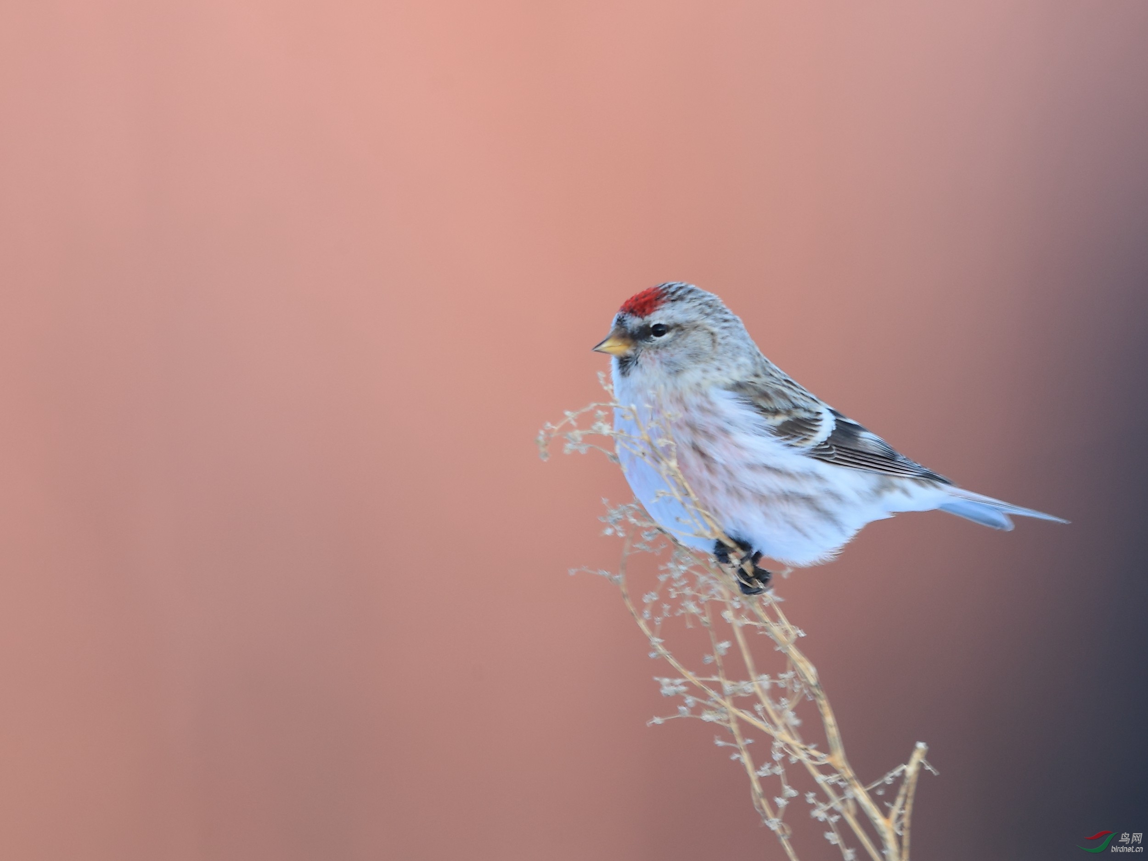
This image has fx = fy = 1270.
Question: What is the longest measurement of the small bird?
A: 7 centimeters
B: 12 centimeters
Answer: B

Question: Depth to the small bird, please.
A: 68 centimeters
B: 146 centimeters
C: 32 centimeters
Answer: C

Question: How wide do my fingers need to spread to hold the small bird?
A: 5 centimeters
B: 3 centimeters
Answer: A

